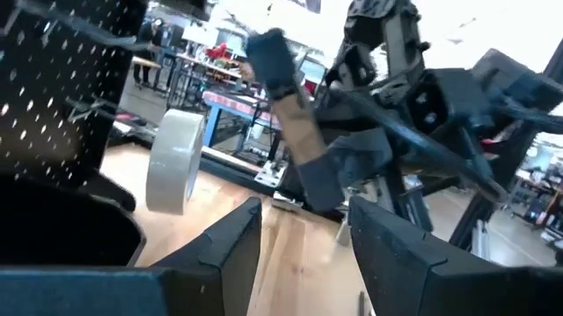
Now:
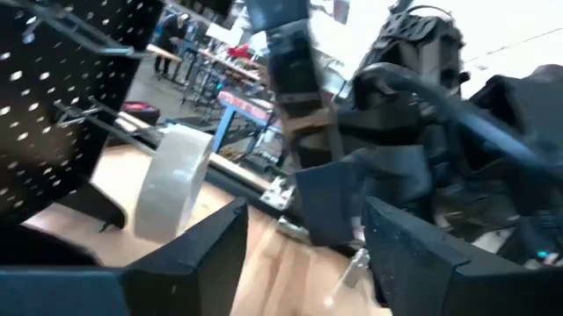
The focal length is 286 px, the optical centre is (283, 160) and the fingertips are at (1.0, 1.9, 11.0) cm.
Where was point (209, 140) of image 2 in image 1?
[202, 119]
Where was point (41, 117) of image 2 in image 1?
[56, 112]
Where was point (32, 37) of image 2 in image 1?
[47, 41]
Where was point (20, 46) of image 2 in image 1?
[38, 49]
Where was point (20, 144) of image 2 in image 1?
[41, 137]
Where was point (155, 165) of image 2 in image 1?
[159, 143]
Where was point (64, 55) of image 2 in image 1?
[70, 56]
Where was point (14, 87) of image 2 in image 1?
[36, 86]
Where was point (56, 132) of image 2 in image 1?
[68, 127]
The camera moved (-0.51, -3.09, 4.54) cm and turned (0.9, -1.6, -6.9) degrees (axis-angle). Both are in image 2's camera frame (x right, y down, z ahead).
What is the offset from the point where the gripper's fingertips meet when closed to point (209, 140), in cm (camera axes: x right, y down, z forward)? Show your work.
Match in image 1: (202, 119)
Lens distortion: small
Without the rotation = (202, 119) rotated by (-0.9, 1.6, 6.9) degrees = (216, 115)
Parallax in y = 115 − 140 = -25 px
Pixels from centre = 115 − 160 = -45 px
Depth = (focal length × move down − pixels from centre × move ahead) / parallax = (286 × (-3.09) − (-45) × 4.54) / (-25) = (-883.74 − (-204.3)) / (-25) = -679.44 / (-25) = 27.2 cm
Right of the camera = (x − centre x) × depth / focal length = (209 − 283) × 27.2 / 286 = -7.0 cm
Down from the camera = (y − centre y) × depth / focal length = (140 − 160) × 27.2 / 286 = -1.9 cm
From the fingertips = (right, down, depth) − fingertips = (-7.0, -1.9, 27.2) − (1.0, 1.9, 11.0) = (-8.0, -3.8, 16.2) cm
Between the fingers? no
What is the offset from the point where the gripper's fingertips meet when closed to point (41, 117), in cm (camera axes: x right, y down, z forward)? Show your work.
Match in image 1: (56, 112)
Lens distortion: small
Without the rotation = (56, 112) rotated by (-0.9, 1.6, 6.9) degrees = (76, 92)
Parallax in x = 76 − 41 = 35 px
Pixels from centre = 76 − 283 = -207 px
Depth = (focal length × move right − pixels from centre × move ahead) / parallax = (286 × (-0.51) − (-207) × 4.54) / 35 = (-145.86 − (-939.78)) / 35 = 793.92 / 35 = 22.7 cm
Right of the camera ≈ -19.5 cm
Down from the camera ≈ -3.5 cm
From the fingertips = (right, down, depth) − fingertips = (-19.5, -3.5, 22.7) − (1.0, 1.9, 11.0) = (-20.5, -5.4, 11.7) cm
Between the fingers? no
